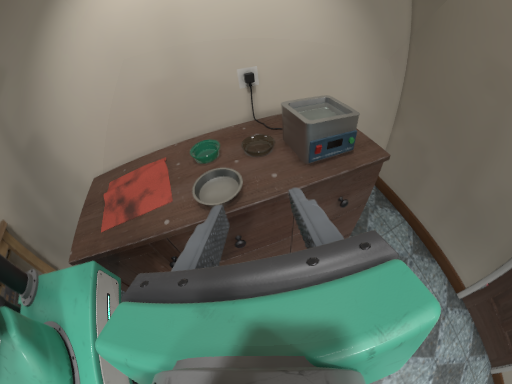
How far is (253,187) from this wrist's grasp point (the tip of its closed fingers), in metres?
0.320

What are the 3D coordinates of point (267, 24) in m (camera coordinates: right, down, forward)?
(0.041, -0.596, 0.517)

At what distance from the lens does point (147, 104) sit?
584 mm

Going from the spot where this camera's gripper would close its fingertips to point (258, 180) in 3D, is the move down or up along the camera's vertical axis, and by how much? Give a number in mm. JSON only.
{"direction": "up", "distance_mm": 46}

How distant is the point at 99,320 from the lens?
0.174 metres

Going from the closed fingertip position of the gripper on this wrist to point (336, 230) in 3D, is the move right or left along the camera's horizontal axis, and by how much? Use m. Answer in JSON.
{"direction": "right", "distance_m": 0.041}

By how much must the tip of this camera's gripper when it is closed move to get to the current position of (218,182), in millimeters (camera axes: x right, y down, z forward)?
(-104, -42, 344)

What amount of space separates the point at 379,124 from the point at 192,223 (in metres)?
1.241

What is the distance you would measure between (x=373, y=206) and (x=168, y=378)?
1.624 m

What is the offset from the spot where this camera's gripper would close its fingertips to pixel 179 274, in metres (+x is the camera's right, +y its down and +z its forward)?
(-0.034, 0.019, -0.111)

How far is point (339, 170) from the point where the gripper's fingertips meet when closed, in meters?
0.409

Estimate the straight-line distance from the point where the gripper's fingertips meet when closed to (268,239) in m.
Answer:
0.476

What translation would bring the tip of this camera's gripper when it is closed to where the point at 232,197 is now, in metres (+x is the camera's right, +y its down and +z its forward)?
(-0.056, -0.003, 0.267)

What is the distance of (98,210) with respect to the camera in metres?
0.513

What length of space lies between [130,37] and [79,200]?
786mm

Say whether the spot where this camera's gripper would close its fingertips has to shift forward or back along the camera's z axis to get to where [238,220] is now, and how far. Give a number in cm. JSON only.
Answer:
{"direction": "forward", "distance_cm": 32.6}

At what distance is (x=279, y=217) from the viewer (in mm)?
567

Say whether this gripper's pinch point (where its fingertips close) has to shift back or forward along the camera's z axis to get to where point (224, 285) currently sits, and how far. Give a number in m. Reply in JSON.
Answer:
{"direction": "back", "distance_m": 0.122}

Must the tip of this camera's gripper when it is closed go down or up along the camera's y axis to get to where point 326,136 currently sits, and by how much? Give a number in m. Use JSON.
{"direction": "up", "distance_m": 0.163}

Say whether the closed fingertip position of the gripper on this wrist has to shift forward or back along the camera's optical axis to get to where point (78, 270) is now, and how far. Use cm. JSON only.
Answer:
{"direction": "forward", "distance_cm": 2.6}
